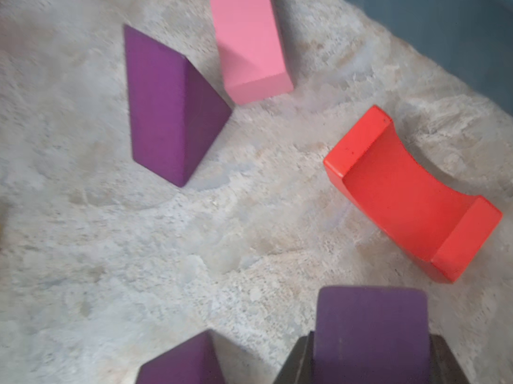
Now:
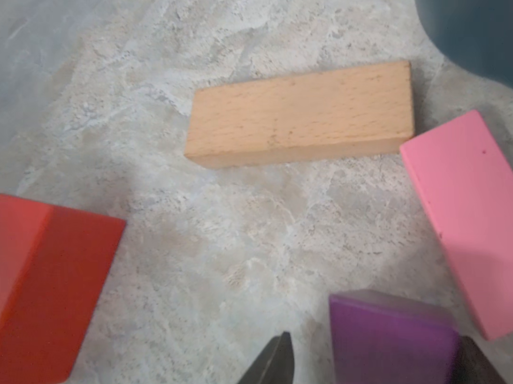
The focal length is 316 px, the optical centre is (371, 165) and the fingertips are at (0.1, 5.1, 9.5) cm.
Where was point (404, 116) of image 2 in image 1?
out of view
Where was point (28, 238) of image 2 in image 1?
out of view
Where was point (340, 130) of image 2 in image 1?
out of view
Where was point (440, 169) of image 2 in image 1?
out of view
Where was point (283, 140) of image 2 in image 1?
out of view
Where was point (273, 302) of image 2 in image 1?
[103, 77]
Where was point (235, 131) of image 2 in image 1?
out of view
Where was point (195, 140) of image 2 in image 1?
out of view
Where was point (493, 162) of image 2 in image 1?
out of view
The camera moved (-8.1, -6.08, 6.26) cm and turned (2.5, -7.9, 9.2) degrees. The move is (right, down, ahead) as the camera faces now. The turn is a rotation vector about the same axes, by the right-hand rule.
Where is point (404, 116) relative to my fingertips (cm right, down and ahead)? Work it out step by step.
Same point in image 1: out of view, so can't triangulate
Estimated depth: about 11.0 cm
Right of the camera = (x - centre x) * depth / focal length = (404 - 371) * 11.0 / 316 = 1.1 cm
Down from the camera = (y - centre y) * depth / focal length = (116 - 165) * 11.0 / 316 = -1.7 cm
From the fingertips = (right, down, depth) - fingertips = (1.1, -1.7, 11.0) - (0.1, 5.1, 9.5) = (1.0, -6.8, 1.5) cm
Between the fingers? no
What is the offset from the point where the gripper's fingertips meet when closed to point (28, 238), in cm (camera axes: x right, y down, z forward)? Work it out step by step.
Same point in image 1: out of view, so can't triangulate
Estimated depth: about 10.9 cm
Right of the camera: about -11.9 cm
Down from the camera: about 2.3 cm
From the fingertips = (right, down, depth) - fingertips = (-11.9, 2.3, 10.9) - (0.1, 5.1, 9.5) = (-12.0, -2.8, 1.4) cm
Between the fingers? no
